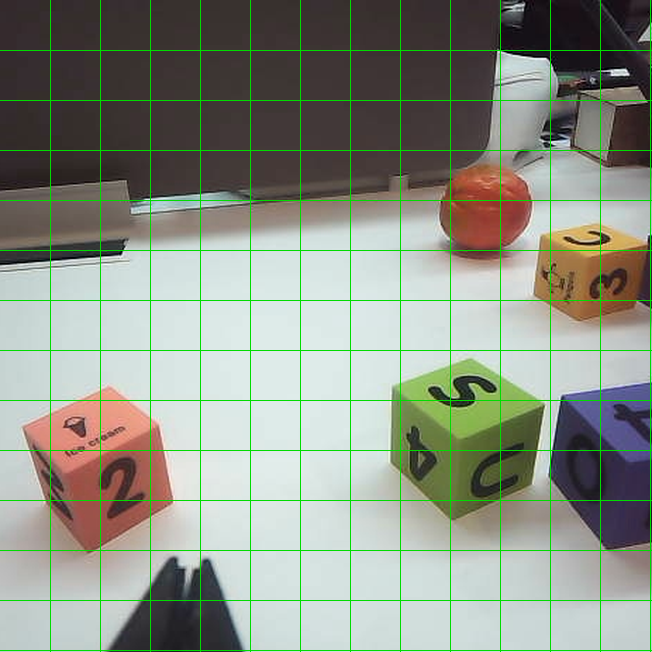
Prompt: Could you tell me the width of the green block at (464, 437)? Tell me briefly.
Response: roughly 0.082 meters

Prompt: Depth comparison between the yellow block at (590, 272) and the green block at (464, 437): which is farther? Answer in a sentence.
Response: That would be the yellow block.

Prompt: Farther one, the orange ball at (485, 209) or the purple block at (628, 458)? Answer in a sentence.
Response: I think the orange ball.

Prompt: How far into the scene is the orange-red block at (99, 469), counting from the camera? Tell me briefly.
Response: Close to 0.298 meters.

